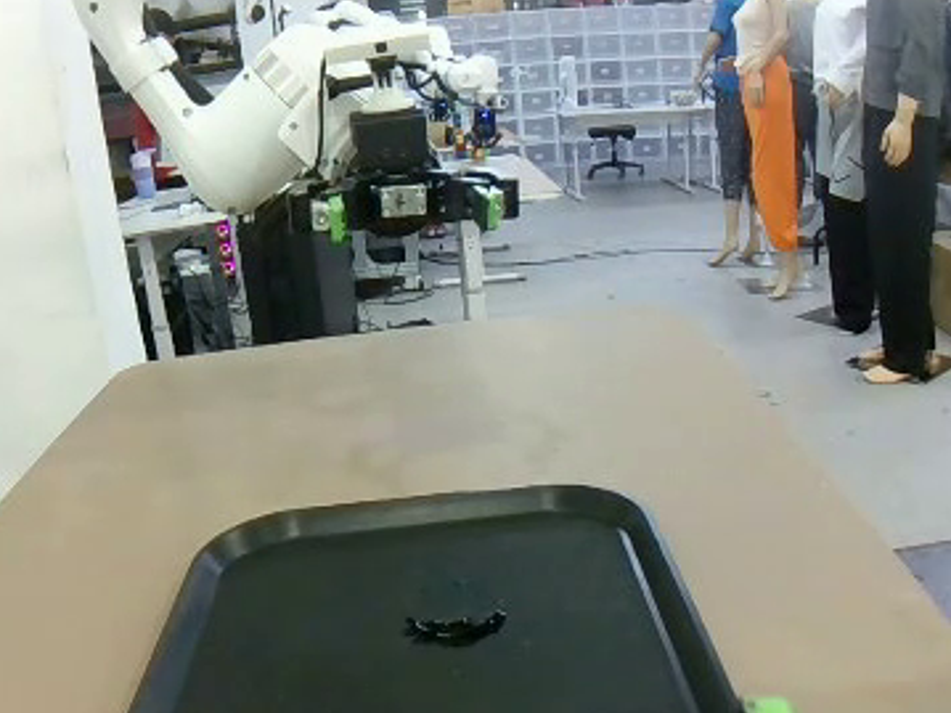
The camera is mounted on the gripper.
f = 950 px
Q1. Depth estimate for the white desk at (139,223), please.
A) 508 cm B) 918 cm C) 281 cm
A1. C) 281 cm

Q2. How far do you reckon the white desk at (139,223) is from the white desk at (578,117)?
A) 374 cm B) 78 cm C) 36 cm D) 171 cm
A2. A) 374 cm

